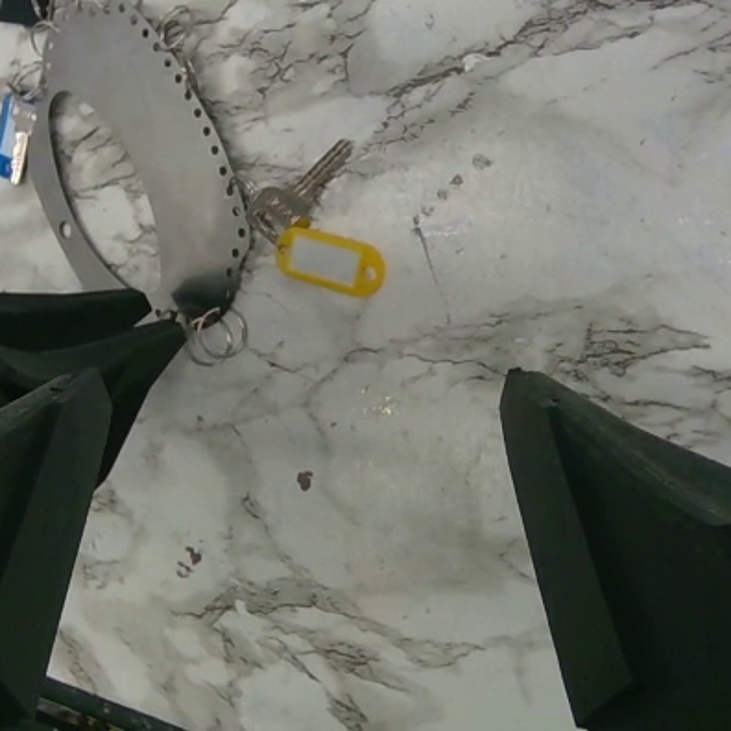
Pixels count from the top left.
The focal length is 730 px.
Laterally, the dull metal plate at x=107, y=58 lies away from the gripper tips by ten centimetres to the left.
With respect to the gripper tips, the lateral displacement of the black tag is fifteen centimetres to the left.
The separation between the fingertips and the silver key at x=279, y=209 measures sixteen centimetres.
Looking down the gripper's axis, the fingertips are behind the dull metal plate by twenty-three centimetres.
